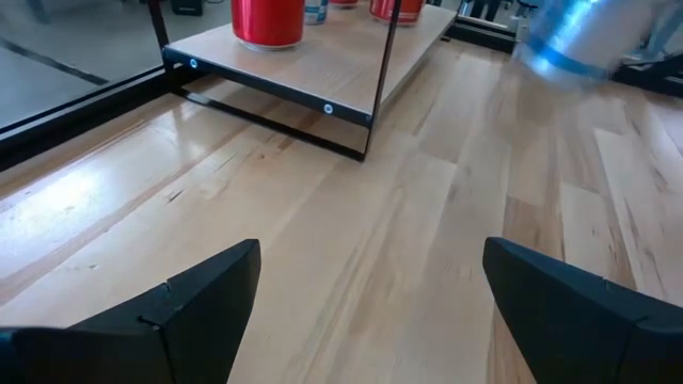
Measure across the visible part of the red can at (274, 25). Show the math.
Actual size ≈ 6.4 cm
Opposite edges: (233, 25), (303, 25)
Size in pixels = 303 − 233 = 70 px
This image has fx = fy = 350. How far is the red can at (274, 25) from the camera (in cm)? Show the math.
Distance from the camera = focal length × actual size / size in pixels = 350 × 6.4 / 70 = 32.0 cm
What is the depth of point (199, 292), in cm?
7.0
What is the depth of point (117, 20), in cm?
269.1
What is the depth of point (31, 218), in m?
0.202
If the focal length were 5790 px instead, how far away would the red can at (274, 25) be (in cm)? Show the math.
Distance from the camera = focal length × actual size / size in pixels = 5790 × 6.4 / 70 = 529.4 cm
